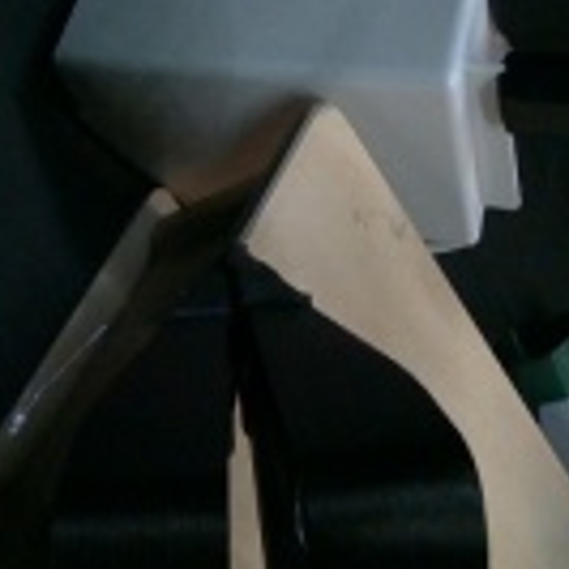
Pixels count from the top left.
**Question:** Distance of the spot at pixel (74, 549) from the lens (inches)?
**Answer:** ~3 inches.

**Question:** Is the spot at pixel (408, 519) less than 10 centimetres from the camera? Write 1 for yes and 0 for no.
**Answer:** 1

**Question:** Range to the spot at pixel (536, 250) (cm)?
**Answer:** ~41 centimetres.

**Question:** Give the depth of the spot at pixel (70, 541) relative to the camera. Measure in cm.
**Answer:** ~7 centimetres.

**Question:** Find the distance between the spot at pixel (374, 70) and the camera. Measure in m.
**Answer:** ~0.17 metres.

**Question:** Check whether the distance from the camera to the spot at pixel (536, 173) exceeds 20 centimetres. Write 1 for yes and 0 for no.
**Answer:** 1

